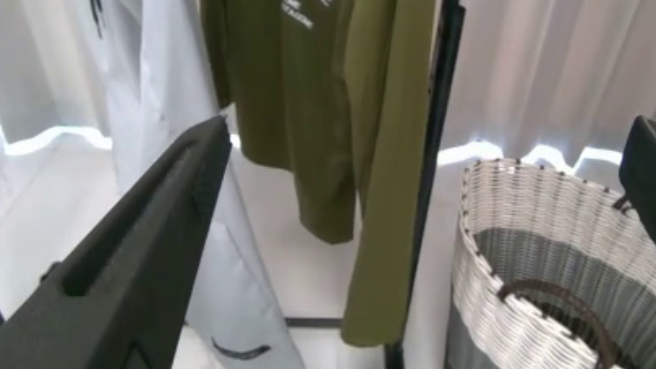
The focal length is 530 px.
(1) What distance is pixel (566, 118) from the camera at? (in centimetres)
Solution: Approximately 155cm.
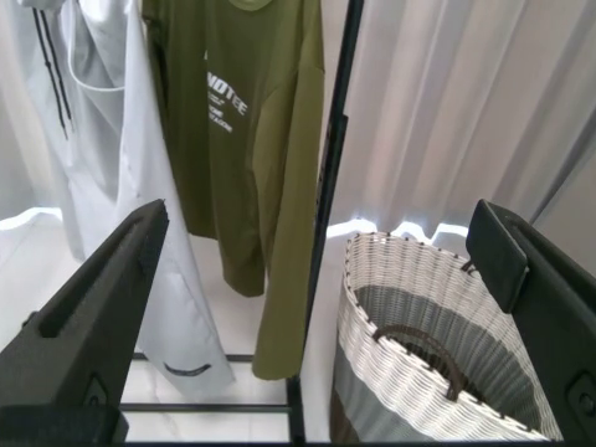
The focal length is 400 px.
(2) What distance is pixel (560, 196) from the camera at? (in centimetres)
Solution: Approximately 136cm.
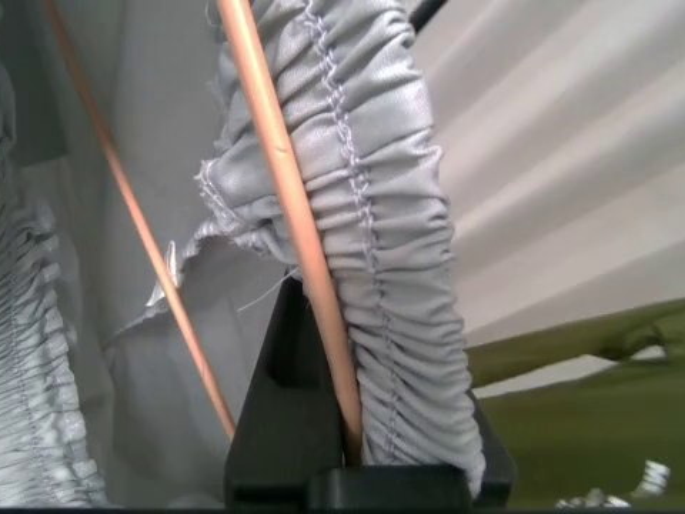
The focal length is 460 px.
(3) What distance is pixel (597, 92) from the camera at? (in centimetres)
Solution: Approximately 102cm.
